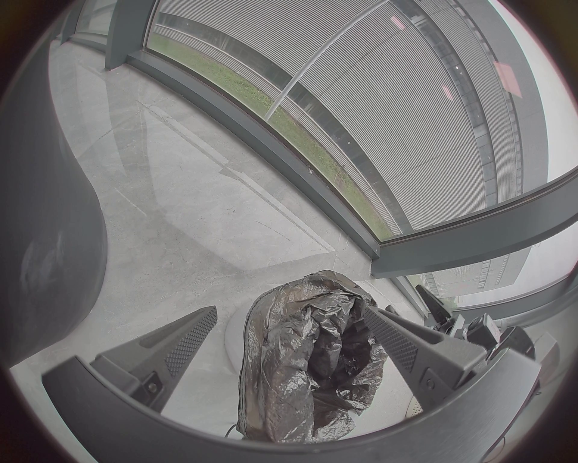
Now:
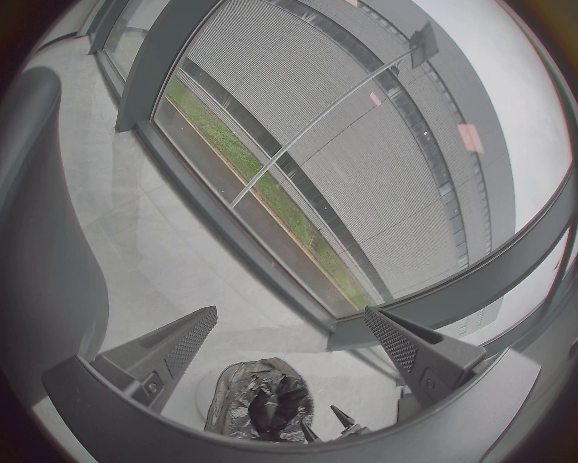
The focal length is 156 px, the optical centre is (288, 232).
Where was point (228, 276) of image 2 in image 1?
[258, 184]
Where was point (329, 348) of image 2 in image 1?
[372, 275]
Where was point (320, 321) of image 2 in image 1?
[365, 244]
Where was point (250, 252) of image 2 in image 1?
[281, 155]
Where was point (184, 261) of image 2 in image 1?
[201, 168]
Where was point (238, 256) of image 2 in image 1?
[268, 163]
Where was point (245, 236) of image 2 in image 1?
[274, 138]
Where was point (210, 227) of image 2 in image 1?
[229, 131]
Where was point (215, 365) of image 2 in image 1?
[251, 294]
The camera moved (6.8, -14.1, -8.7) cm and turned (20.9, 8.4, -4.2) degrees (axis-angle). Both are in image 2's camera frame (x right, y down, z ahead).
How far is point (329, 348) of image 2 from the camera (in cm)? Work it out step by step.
In image 1: (372, 275)
Lens distortion: too large to triangulate
Estimated depth: about 68.5 cm
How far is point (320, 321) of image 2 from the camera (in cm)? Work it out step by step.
In image 1: (365, 244)
Lens distortion: too large to triangulate
Estimated depth: about 69.4 cm
